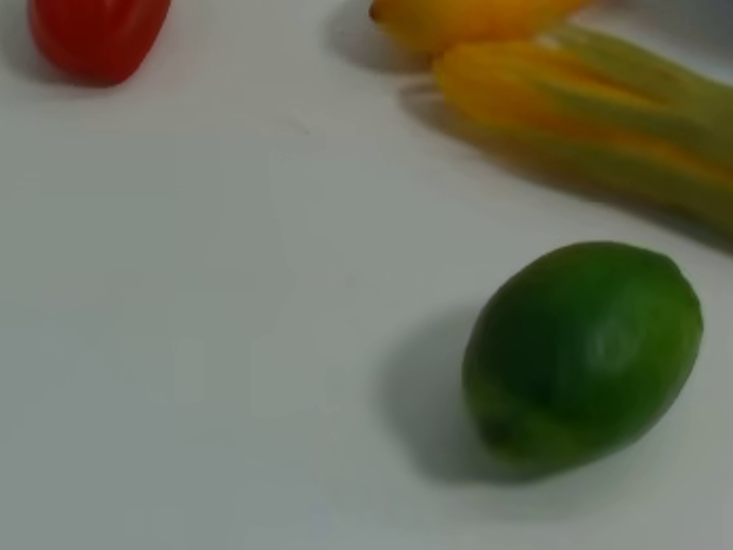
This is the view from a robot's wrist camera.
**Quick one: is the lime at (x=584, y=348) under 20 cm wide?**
yep

